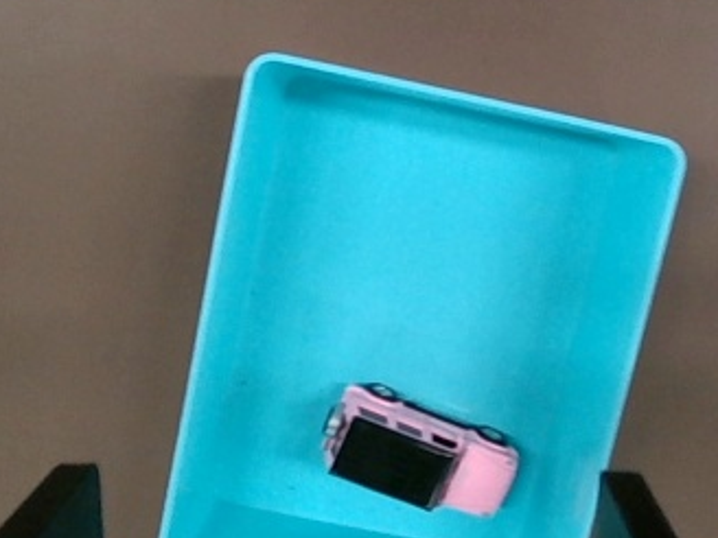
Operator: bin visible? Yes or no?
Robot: Yes
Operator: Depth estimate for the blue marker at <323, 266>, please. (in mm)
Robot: Not in frame
